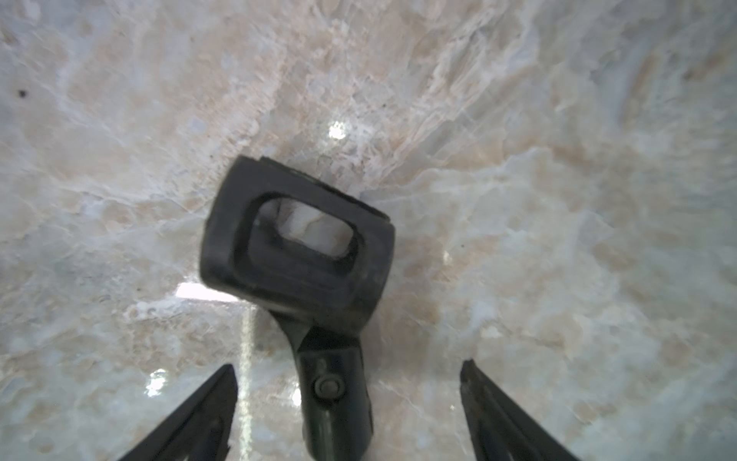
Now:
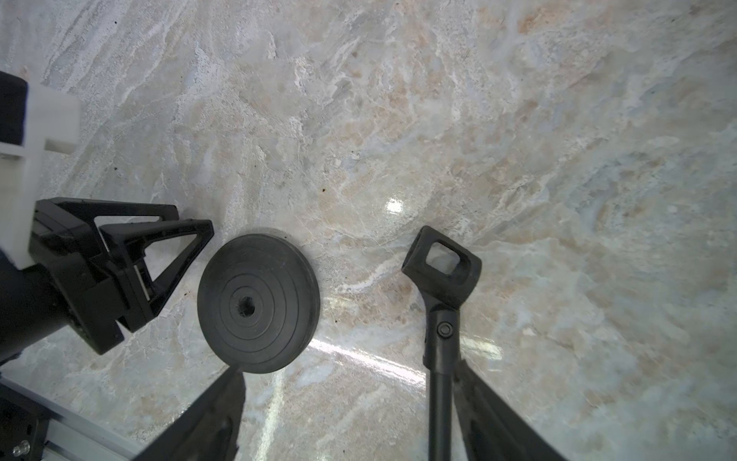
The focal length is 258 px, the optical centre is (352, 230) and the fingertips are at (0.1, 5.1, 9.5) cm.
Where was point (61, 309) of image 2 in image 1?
out of view
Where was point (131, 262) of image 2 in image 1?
out of view
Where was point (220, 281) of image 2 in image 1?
out of view
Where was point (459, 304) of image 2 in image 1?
[357, 327]
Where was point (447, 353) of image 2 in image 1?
[340, 430]
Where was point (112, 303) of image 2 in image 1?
out of view
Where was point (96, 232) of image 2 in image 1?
out of view
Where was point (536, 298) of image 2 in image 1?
[505, 273]
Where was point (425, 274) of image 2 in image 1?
[262, 289]
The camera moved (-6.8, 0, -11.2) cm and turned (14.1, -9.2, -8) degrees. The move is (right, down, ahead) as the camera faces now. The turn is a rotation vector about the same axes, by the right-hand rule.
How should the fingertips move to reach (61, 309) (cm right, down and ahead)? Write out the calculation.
Match in image 1: out of view, so can't triangulate
Depth ≈ 15.1 cm
Right of the camera ≈ -17.0 cm
Down from the camera ≈ 4.3 cm
Offset = (right, down, depth) − fingertips = (-17.0, 4.3, 15.1) − (0.1, 5.1, 9.5) = (-17.1, -0.8, 5.6) cm
Would closing now pinch that exact spot? no
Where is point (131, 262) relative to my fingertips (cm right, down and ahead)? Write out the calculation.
Match in image 1: out of view, so can't triangulate
Depth ≈ 16.2 cm
Right of the camera = (x − centre x) × depth ÷ focal length = (131 − 352) × 16.2 ÷ 258 = -13.9 cm
Down from the camera = (y − centre y) × depth ÷ focal length = (262 − 230) × 16.2 ÷ 258 = 2.0 cm
Offset = (right, down, depth) − fingertips = (-13.9, 2.0, 16.2) − (0.1, 5.1, 9.5) = (-14.0, -3.1, 6.7) cm
Would closing now pinch that exact spot? no
